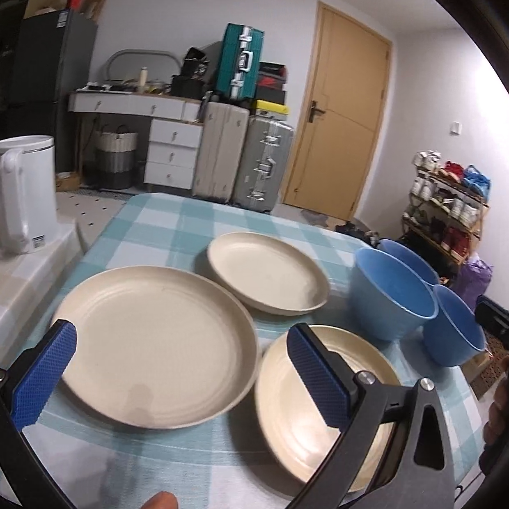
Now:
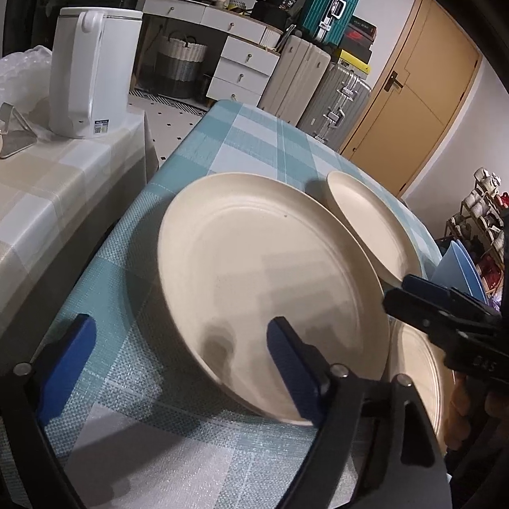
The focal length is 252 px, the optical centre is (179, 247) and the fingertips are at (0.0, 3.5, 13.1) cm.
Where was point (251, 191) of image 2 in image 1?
[131, 277]
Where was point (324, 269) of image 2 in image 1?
[201, 322]
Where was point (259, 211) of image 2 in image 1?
[138, 292]
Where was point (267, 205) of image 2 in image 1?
[145, 285]
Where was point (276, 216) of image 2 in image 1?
[154, 292]
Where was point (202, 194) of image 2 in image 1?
[85, 292]
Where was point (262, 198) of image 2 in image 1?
[140, 281]
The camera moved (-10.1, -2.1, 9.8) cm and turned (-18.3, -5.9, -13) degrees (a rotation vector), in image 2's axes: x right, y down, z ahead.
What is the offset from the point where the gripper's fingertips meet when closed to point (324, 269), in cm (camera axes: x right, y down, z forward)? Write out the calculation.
Same point in image 1: (201, 322)
Lens distortion: too large to triangulate
Depth: about 21.9 cm
Right of the camera: about 14.3 cm
Down from the camera: about 2.2 cm
Offset = (right, down, depth) - fingertips = (14.3, 2.2, 21.9) - (0.0, 3.5, 13.1) = (14.3, -1.3, 8.8) cm
Would the fingertips close on that exact spot? no
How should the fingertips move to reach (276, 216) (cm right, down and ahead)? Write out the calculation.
Same point in image 1: (154, 292)
Lens distortion: too large to triangulate
Depth: about 24.6 cm
Right of the camera: about 10.1 cm
Down from the camera: about -3.2 cm
Offset = (right, down, depth) - fingertips = (10.1, -3.2, 24.6) - (0.0, 3.5, 13.1) = (10.1, -6.7, 11.5) cm
Would the fingertips close on that exact spot? no
